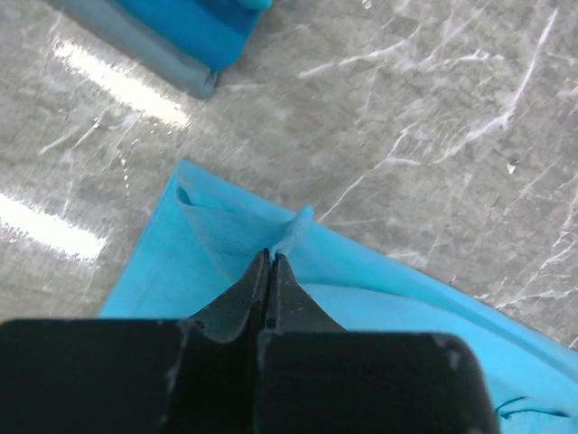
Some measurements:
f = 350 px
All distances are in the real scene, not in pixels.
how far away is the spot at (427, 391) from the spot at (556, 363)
approximately 42 centimetres
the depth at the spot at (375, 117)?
approximately 24 centimetres
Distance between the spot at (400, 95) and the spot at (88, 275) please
approximately 23 centimetres
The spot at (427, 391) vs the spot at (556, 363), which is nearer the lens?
the spot at (427, 391)
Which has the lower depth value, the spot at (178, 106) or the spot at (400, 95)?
the spot at (178, 106)
